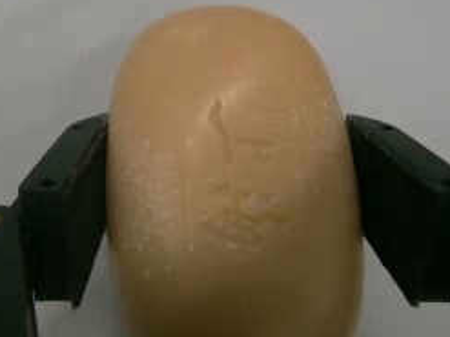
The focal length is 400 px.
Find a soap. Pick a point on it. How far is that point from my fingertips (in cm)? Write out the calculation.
Where the fingertips would meet: pixel (219, 146), depth ≈ 11.4 cm
Soap: pixel (235, 234), depth ≈ 7.3 cm
Forward = object depth - fingertip depth = 7.3 - 11.4 = -4.1 cm
Right of the fingertips ≈ 0.0 cm
Down from the fingertips ≈ 1.4 cm
Total distance = √(forward² + right² + down²) = √((-4.1)² + 0.0² + 1.4²) = 4.3 cm
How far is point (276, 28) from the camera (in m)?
0.10
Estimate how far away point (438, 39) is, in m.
0.15
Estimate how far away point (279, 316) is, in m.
0.07
